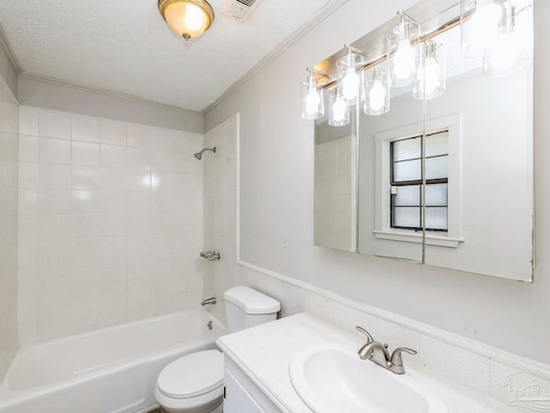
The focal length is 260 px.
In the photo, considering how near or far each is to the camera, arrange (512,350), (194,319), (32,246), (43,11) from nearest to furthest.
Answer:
(512,350) → (43,11) → (32,246) → (194,319)

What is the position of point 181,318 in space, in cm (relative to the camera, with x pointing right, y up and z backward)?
(-90, -108, -247)

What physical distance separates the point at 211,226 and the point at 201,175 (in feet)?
1.85

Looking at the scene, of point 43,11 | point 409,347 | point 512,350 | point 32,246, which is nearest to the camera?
point 512,350

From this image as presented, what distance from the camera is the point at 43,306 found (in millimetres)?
1939

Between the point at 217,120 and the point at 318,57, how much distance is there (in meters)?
1.29

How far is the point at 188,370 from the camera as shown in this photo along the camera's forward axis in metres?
1.59

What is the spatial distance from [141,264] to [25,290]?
2.63ft

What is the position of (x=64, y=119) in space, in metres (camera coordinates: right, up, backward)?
(-1.68, 0.69, -2.00)

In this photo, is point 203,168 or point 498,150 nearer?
point 498,150

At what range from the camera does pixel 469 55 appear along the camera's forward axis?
0.86 meters

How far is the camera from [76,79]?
6.40ft

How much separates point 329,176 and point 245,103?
104 centimetres

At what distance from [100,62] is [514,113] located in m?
2.21

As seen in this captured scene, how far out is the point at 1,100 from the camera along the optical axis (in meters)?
1.49

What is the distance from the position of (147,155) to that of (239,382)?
2.08 metres

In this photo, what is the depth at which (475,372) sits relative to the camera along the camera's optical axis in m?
0.84

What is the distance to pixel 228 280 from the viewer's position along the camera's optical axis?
218 centimetres

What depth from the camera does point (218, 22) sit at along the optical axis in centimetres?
138

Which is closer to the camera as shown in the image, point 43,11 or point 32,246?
point 43,11

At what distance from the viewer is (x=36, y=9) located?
4.12 ft

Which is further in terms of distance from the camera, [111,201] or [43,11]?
[111,201]

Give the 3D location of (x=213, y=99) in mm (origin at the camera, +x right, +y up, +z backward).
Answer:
(-563, 966, -2335)
